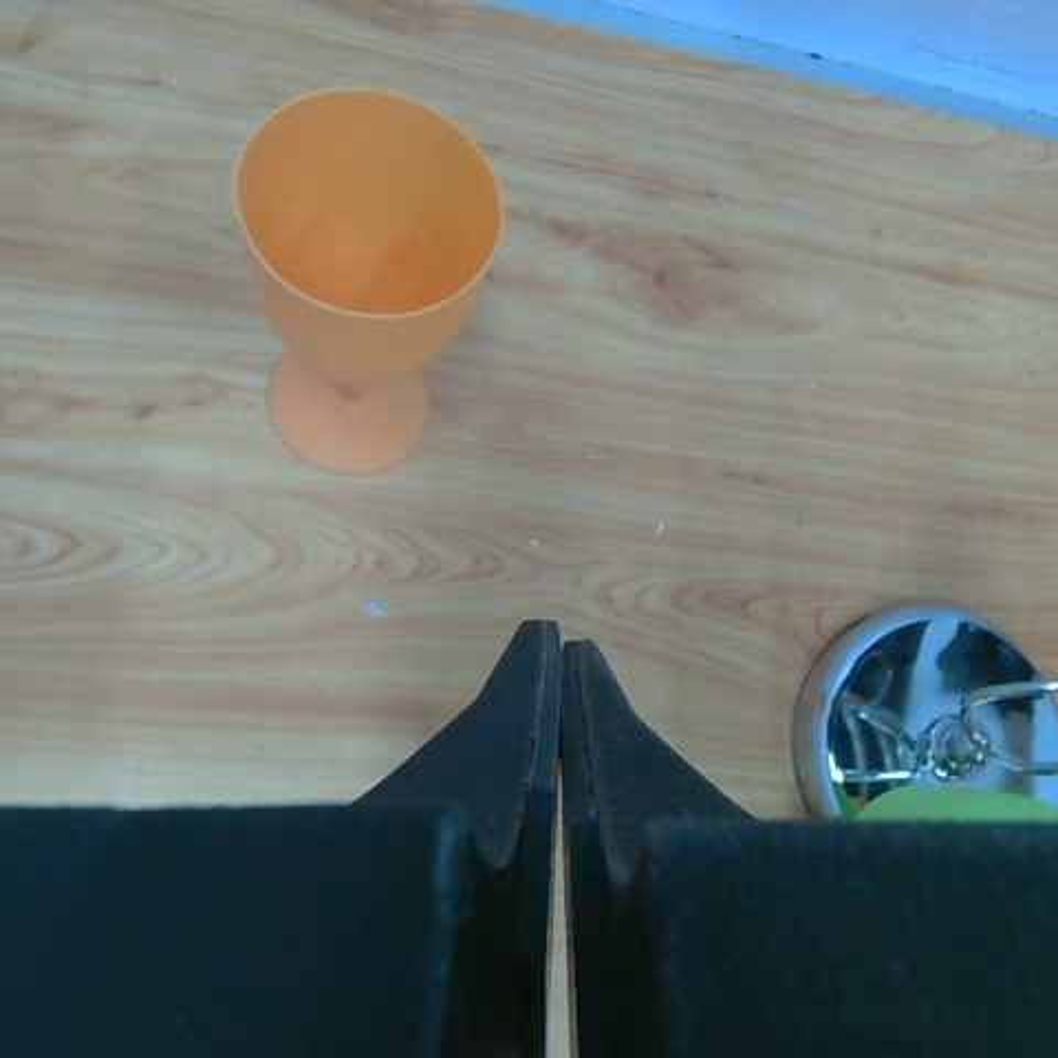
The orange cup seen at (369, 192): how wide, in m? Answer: 0.075 metres
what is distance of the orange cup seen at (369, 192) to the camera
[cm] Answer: 34.7 centimetres
